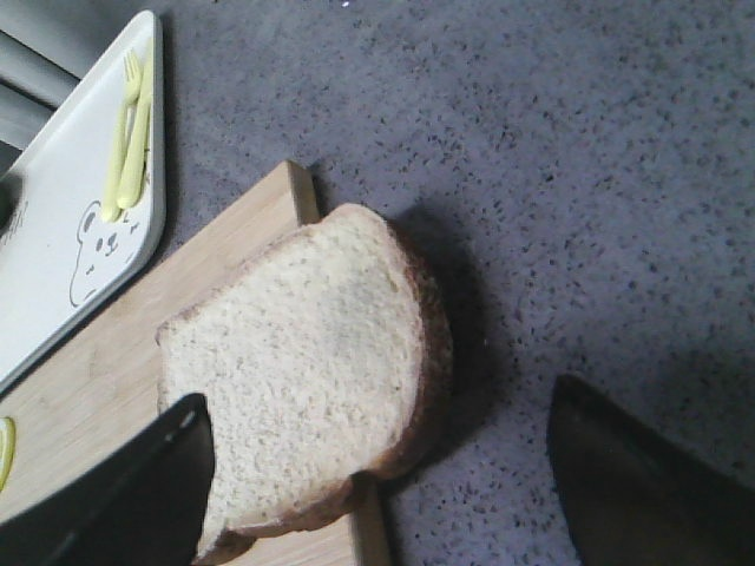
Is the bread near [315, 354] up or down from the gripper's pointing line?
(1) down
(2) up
1

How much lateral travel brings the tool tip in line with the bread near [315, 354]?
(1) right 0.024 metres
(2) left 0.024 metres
2

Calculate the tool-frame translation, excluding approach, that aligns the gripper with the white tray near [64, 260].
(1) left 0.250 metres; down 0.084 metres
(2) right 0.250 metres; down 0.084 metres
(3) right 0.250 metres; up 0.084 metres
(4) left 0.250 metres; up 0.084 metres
1

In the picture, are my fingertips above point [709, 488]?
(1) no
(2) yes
2

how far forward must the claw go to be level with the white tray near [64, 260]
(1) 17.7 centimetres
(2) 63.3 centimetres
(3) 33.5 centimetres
3

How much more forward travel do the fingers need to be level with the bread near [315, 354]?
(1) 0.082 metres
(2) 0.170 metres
1

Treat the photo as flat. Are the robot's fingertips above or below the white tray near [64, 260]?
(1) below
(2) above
1

